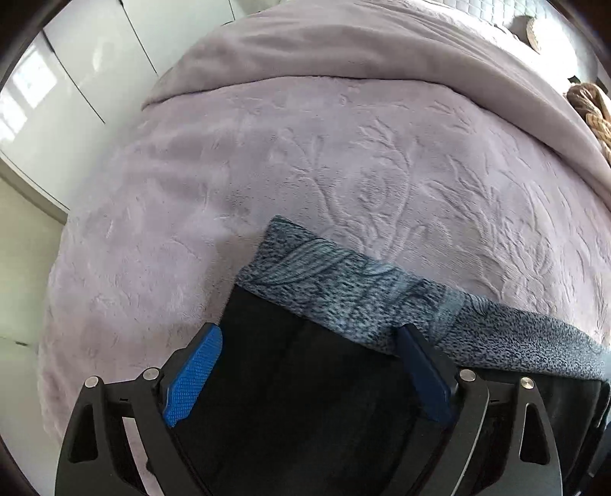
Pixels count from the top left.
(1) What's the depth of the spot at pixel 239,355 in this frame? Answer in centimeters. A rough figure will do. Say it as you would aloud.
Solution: Ten centimetres
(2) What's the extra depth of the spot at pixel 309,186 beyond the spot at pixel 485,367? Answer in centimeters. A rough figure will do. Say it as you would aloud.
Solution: Five centimetres
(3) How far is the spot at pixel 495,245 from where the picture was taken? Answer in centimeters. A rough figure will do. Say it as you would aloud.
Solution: Eleven centimetres
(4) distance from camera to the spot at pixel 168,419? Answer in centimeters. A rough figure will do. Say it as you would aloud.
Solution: Five centimetres
